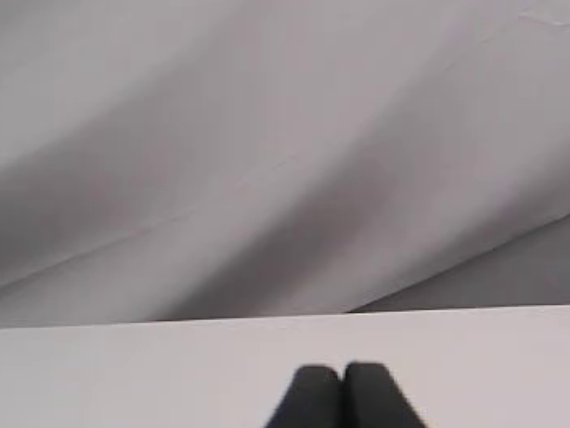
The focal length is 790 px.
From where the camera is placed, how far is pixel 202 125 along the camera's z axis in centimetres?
69.9

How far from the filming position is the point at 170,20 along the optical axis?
2.192 ft

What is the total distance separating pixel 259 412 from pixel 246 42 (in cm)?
31.8

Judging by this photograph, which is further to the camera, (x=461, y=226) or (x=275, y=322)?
(x=461, y=226)

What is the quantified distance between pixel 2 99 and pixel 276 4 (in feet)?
0.857

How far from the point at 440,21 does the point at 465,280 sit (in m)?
0.241

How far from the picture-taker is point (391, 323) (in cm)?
54.5

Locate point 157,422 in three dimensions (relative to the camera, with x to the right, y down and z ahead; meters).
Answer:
(-0.077, 0.127, 0.486)

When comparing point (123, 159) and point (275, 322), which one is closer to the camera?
point (275, 322)

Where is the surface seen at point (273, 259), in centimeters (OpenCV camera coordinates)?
(-1.0, 4.2, 74.2)

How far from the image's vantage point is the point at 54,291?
789mm

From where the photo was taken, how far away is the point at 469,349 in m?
0.499

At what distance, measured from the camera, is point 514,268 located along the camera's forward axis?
2.357ft

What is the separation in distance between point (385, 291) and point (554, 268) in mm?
157

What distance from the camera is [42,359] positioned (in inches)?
22.97

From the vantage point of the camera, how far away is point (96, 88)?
0.700m

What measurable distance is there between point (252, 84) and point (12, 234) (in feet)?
0.912

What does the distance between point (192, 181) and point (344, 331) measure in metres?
0.241

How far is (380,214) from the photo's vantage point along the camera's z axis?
710mm

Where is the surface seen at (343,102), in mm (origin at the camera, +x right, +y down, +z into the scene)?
(49, -94, 672)

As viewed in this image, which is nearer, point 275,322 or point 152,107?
point 275,322
